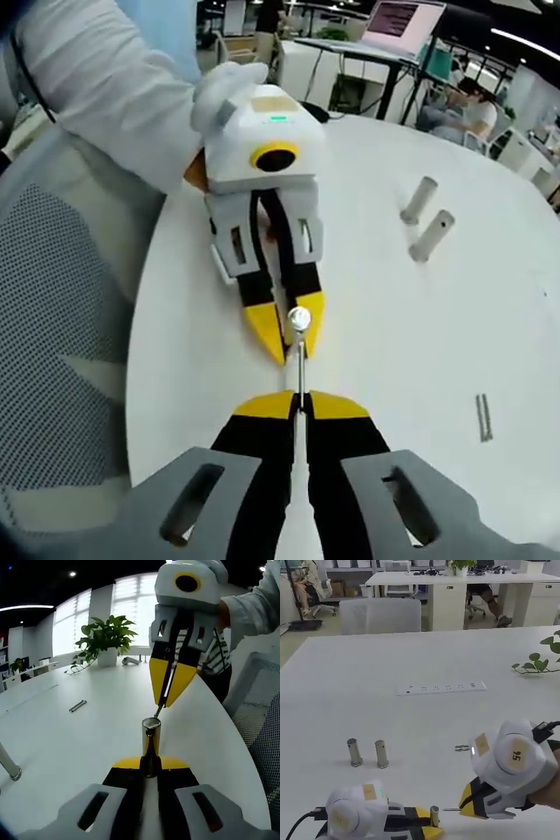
How far is the spot at pixel <255, 251> from me, looking through this camera? A rough figure will do.

165mm from the camera.

How far is the spot at pixel <251, 280> from me, looking through this camera? A rough figure will do.

162mm from the camera.

How far is the spot at pixel <128, 434> from me, looking through this camera? A rough figure will do.

137mm from the camera.

How far is the spot at pixel <468, 304> from me, looking through this camera? A rough figure will do.

217mm from the camera.

